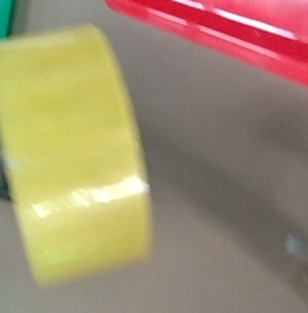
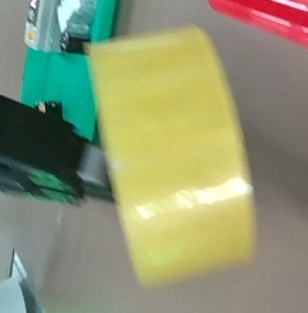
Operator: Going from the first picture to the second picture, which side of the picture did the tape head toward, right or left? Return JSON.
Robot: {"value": "right"}
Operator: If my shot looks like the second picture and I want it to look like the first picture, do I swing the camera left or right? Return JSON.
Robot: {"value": "right"}
